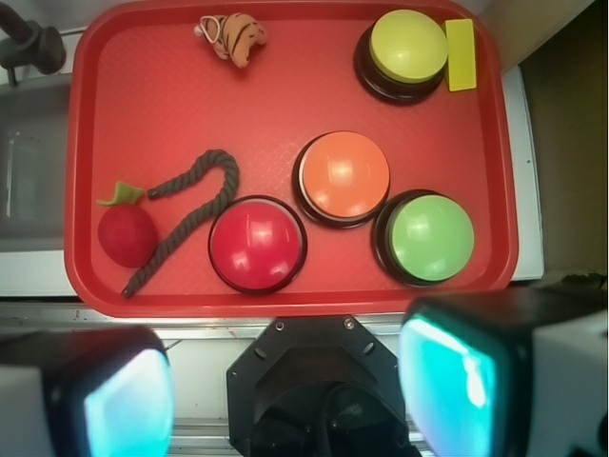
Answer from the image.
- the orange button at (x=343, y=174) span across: 7.5 cm
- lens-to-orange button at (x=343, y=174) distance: 25.6 cm
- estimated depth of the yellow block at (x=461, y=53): 29.2 cm
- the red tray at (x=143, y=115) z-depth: 28.8 cm
